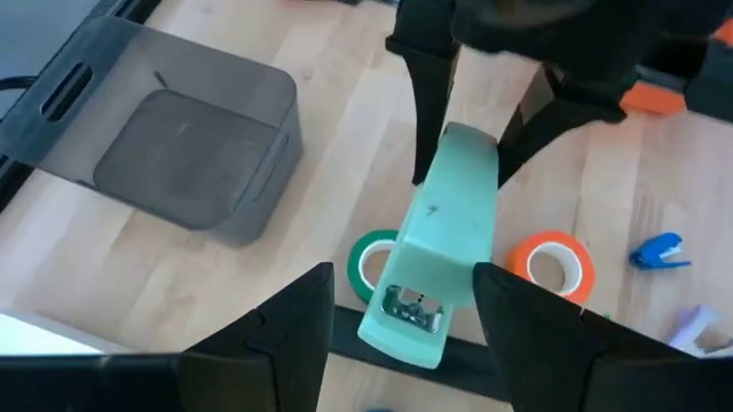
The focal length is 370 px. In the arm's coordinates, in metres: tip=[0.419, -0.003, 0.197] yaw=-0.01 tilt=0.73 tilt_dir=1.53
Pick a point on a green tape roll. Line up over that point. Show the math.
Green tape roll: at (375, 242)
Where the gripper would land: (399, 281)
Offset right in the picture ~ -0.002 m
Offset up in the picture ~ 0.062 m
Picture right, in the arm's axes = (cos(yaw), sin(yaw)) = (cos(-0.01), sin(-0.01)) = (1.000, -0.010)
Picture up, in the arm's axes = (-sin(yaw), cos(yaw)) = (0.010, 1.000)
Move = offset right * picture right + offset up * picture up = -0.002 * (1.000, -0.010) + 0.062 * (0.010, 1.000) = (-0.001, 0.062) m
Target = tip + move = (0.419, -0.003) + (-0.001, 0.062) = (0.418, 0.059) m
Distance to move = sqrt((-0.001)**2 + 0.062**2) = 0.062 m
Lined up before the move (within 0.02 m)? 0.062 >= 0.02, so no
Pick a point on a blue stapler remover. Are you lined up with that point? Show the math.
Blue stapler remover: at (662, 246)
Where the gripper would land: (399, 281)
Offset right in the picture ~ 0.232 m
Offset up in the picture ~ 0.059 m
Picture right, in the arm's axes = (cos(yaw), sin(yaw)) = (cos(-0.01), sin(-0.01)) = (1.000, -0.010)
Picture up, in the arm's axes = (-sin(yaw), cos(yaw)) = (0.010, 1.000)
Move = offset right * picture right + offset up * picture up = 0.232 * (1.000, -0.010) + 0.059 * (0.010, 1.000) = (0.233, 0.057) m
Target = tip + move = (0.419, -0.003) + (0.233, 0.057) = (0.652, 0.054) m
Distance to move = sqrt(0.233**2 + 0.057**2) = 0.240 m
Lined up (within 0.02 m)? 0.240 >= 0.02, so no
